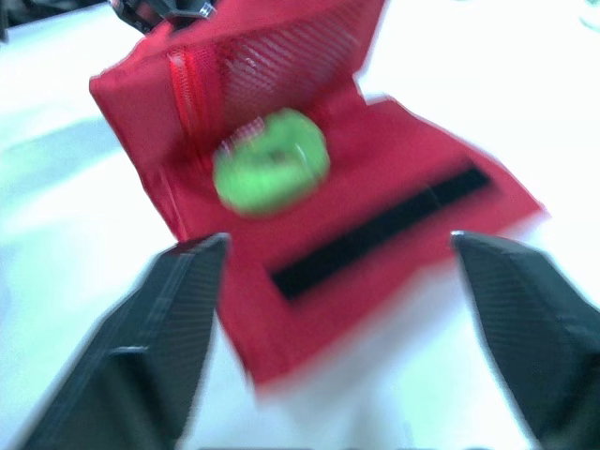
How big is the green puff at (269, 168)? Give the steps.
Physical span ≈ 6.9 cm
Opposite edges: (225, 203), (320, 130)
Span in the image = √((320 - 225)² + (203 - 130)²) = 120 px
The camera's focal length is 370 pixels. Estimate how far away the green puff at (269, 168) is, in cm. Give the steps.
Depth = focal length · physical span / span in the image = 370 · 6.9 / 120 = 21.3 cm
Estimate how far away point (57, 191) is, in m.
0.27
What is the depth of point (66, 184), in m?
0.28
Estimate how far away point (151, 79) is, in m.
0.16
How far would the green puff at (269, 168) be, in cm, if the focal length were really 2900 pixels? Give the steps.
Depth = focal length · physical span / span in the image = 2900 · 6.9 / 120 = 166.8 cm
